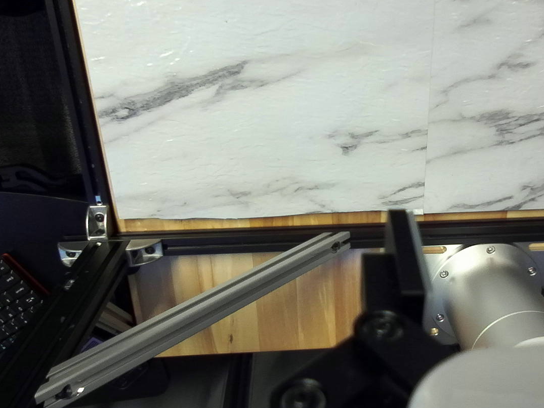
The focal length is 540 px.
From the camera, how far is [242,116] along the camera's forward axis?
505 mm

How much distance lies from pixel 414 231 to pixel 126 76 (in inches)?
16.63

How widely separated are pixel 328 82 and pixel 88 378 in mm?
309

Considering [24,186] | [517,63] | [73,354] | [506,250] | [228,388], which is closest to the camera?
[73,354]

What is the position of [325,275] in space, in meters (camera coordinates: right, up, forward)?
(0.058, -0.077, 0.572)

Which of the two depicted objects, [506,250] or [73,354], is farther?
[506,250]

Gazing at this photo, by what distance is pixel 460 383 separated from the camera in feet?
0.227

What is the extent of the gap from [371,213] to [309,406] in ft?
1.500

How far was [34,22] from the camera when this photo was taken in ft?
4.393

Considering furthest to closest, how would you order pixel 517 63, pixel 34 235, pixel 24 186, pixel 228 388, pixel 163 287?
pixel 24 186
pixel 228 388
pixel 34 235
pixel 163 287
pixel 517 63

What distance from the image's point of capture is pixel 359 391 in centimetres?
9.4

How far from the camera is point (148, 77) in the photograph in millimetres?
496

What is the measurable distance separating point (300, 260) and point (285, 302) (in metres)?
0.112

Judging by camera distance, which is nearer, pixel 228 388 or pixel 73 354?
pixel 73 354

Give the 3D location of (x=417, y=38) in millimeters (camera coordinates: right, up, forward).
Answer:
(130, 147, 468)

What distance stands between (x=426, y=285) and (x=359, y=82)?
40.2 cm

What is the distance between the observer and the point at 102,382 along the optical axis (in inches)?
15.10

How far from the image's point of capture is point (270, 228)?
54.8cm

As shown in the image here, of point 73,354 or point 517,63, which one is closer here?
point 73,354

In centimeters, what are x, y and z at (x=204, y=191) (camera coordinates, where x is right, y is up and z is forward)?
(-6.5, 1.2, 53.5)

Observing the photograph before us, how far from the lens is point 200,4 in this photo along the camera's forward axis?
18.49 inches

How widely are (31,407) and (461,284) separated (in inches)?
14.99

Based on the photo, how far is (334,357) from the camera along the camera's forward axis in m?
0.101
